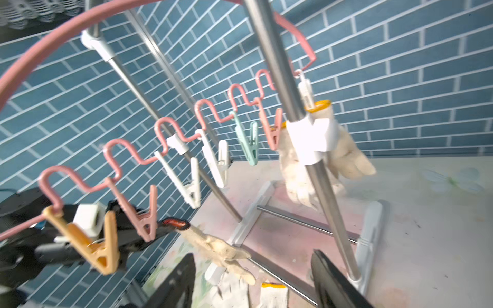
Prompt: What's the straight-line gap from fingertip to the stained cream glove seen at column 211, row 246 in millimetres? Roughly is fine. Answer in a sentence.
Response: The stained cream glove seen at column 211, row 246 lies roughly 261 mm from the fingertips.

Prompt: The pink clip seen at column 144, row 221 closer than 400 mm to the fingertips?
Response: Yes.

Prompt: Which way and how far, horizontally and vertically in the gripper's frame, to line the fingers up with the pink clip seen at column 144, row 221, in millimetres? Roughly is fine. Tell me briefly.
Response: Move 163 mm left and 112 mm down.

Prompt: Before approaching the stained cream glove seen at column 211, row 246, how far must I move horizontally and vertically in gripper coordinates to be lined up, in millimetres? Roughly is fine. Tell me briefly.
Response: Move 72 mm left and 193 mm down.

